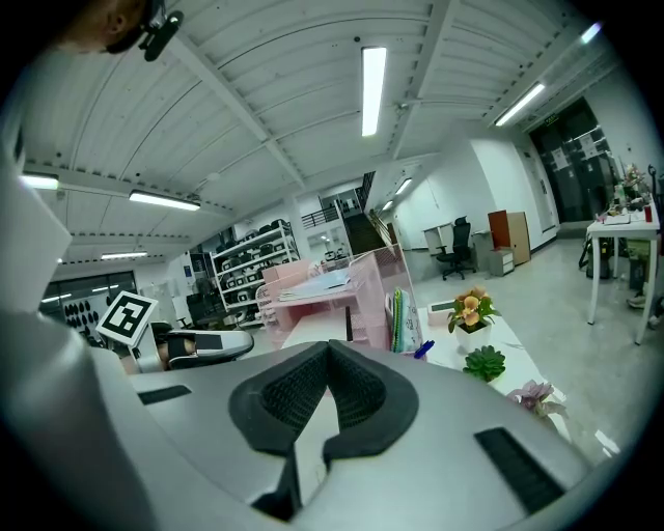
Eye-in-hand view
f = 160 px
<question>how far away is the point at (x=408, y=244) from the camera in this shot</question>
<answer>4.85 meters or so.</answer>
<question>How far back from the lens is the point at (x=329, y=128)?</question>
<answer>The point at (x=329, y=128) sits about 1.94 meters away.</answer>
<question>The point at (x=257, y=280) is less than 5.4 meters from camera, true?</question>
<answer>Yep</answer>
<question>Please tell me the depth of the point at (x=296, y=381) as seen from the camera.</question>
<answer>The camera is 0.07 meters from the point at (x=296, y=381).</answer>
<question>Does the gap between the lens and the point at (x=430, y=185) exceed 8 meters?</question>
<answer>Nope</answer>
